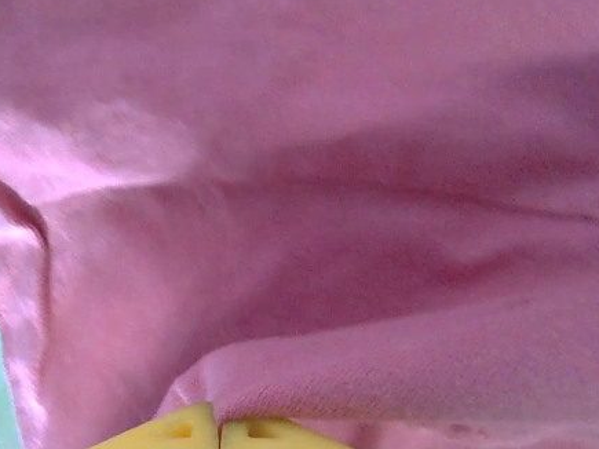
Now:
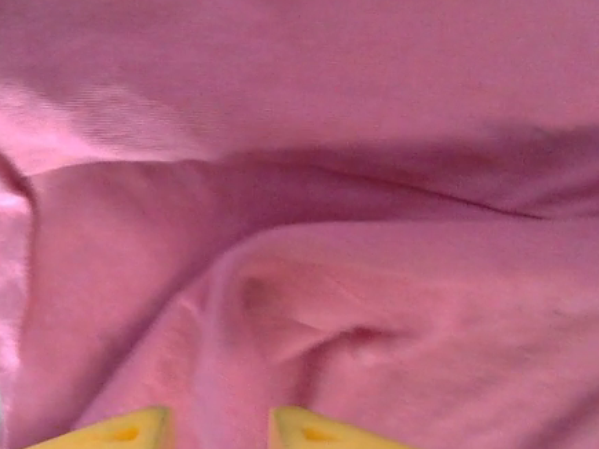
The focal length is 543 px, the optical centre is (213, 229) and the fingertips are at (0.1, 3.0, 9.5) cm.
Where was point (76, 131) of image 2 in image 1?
[79, 155]
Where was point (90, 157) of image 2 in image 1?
[99, 183]
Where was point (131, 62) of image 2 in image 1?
[134, 72]
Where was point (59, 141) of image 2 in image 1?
[62, 167]
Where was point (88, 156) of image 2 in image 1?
[97, 181]
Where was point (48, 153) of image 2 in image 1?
[53, 180]
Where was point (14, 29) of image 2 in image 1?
[1, 44]
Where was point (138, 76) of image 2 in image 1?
[143, 87]
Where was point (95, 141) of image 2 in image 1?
[102, 165]
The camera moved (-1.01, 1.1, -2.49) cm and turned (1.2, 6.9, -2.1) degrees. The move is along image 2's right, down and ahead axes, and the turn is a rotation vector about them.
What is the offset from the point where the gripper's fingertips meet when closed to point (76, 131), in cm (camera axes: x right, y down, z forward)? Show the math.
Match in image 1: (79, 155)
Lens distortion: small
With the camera's turn undone = (79, 155) rotated by (-1.2, -6.9, 2.1) degrees = (10, 158)
Disparity in x = 10 - 76 = -66 px
Pixels from centre = 10 - 213 = -203 px
Depth = (focal length × move right - pixels from centre × move ahead) / disparity = (543 × (-1.01) - (-203) × (-2.49)) / (-66) = (-548.43 - 505.47) / (-66) = -1053.9 / (-66) = 16.0 cm
Right of the camera = (x - centre x) × depth / focal length = (76 - 213) × 16.0 / 543 = -4.0 cm
Down from the camera = (y - centre y) × depth / focal length = (131 - 229) × 16.0 / 543 = -2.9 cm
Offset = (right, down, depth) - fingertips = (-4.0, -2.9, 16.0) - (0.1, 3.0, 9.5) = (-4.1, -5.9, 6.5) cm
Between the fingers? no
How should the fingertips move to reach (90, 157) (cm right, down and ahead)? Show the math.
Match in image 1: (99, 183)
Lens distortion: small
With the camera's turn undone = (99, 183) rotated by (-1.2, -6.9, 2.1) degrees = (31, 188)
Disparity in x = 31 - 90 = -59 px
Pixels from centre = 31 - 213 = -182 px
Depth = (focal length × move right - pixels from centre × move ahead) / disparity = (543 × (-1.01) - (-182) × (-2.49)) / (-59) = (-548.43 - 453.18) / (-59) = -1001.61 / (-59) = 17.0 cm
Right of the camera = (x - centre x) × depth / focal length = (90 - 213) × 17.0 / 543 = -3.9 cm
Down from the camera = (y - centre y) × depth / focal length = (157 - 229) × 17.0 / 543 = -2.3 cm
Offset = (right, down, depth) - fingertips = (-3.9, -2.3, 17.0) - (0.1, 3.0, 9.5) = (-4.0, -5.3, 7.5) cm
Between the fingers? no
